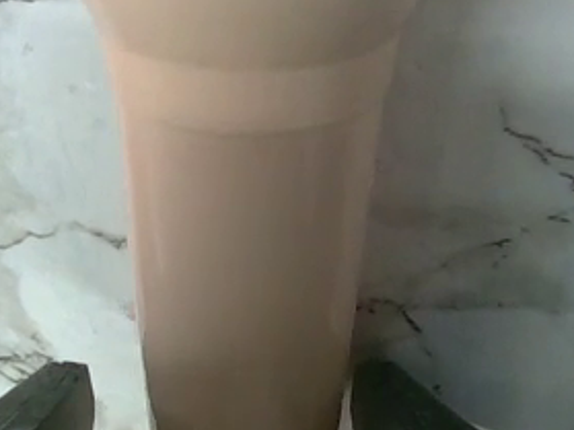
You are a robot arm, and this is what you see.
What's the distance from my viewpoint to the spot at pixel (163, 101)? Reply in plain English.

The camera sees the spot at pixel (163, 101) at a depth of 9.0 cm.

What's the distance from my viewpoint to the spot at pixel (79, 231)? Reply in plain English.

The camera sees the spot at pixel (79, 231) at a depth of 16.2 cm.

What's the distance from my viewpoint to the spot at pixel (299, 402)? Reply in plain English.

The camera sees the spot at pixel (299, 402) at a depth of 11.9 cm.

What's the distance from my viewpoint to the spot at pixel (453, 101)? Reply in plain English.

The camera sees the spot at pixel (453, 101) at a depth of 12.0 cm.

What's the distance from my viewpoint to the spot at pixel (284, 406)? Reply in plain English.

The camera sees the spot at pixel (284, 406) at a depth of 11.8 cm.

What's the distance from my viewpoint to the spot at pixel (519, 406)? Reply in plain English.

The camera sees the spot at pixel (519, 406) at a depth of 14.1 cm.

